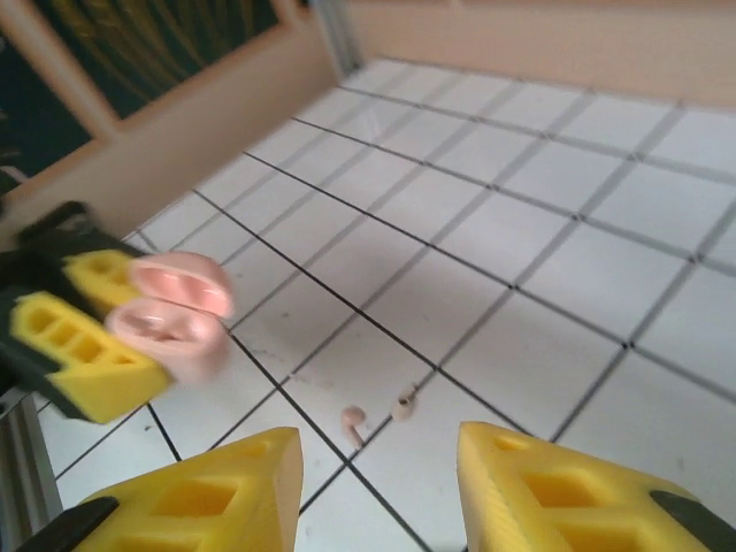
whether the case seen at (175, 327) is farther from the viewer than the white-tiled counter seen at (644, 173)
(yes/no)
no
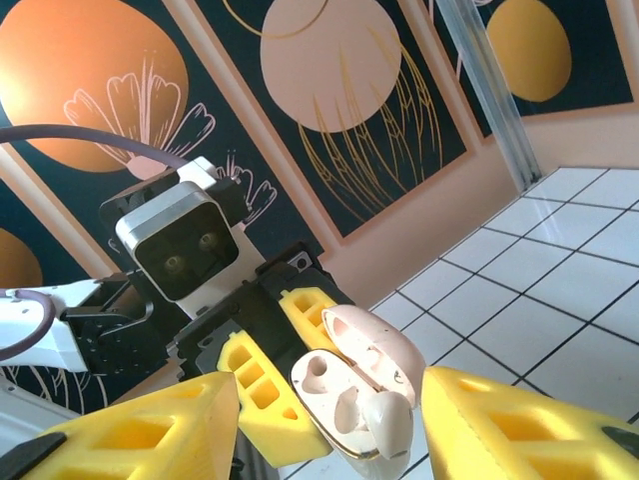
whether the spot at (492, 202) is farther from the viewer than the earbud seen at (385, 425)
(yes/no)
yes
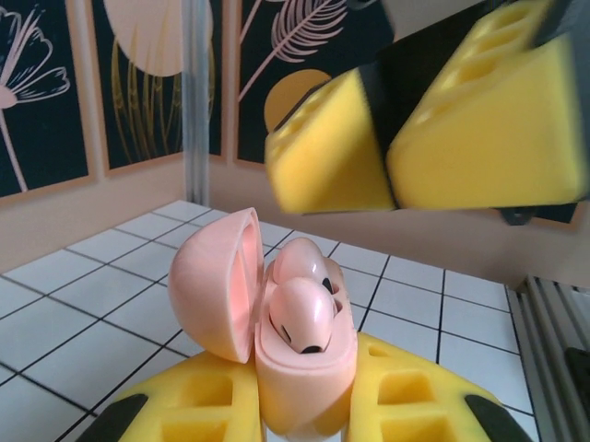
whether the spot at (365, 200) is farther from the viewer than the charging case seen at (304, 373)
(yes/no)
yes
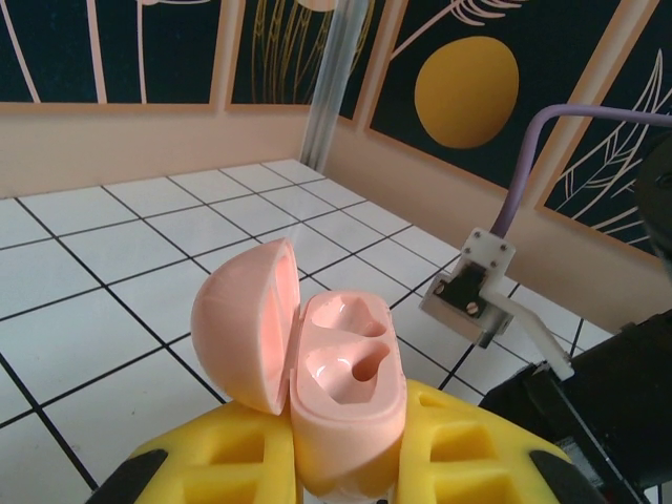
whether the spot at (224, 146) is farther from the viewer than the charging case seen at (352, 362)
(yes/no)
yes
